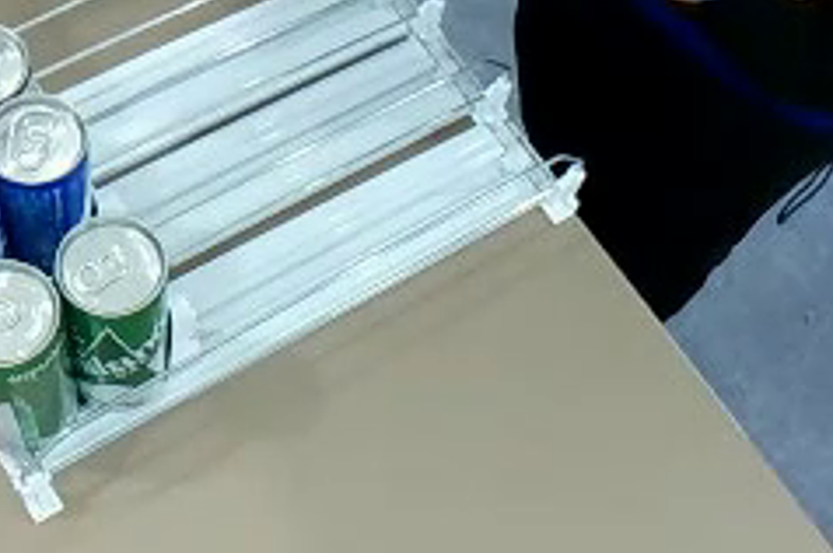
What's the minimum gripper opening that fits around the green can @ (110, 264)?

4.7 cm.

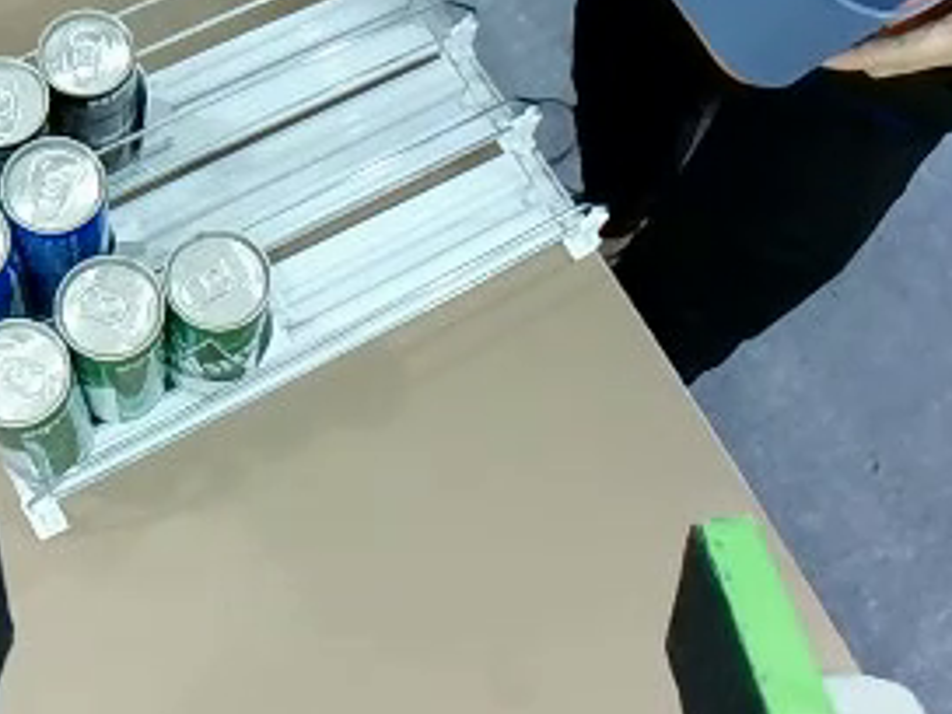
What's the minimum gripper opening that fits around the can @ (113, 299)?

4.4 cm.

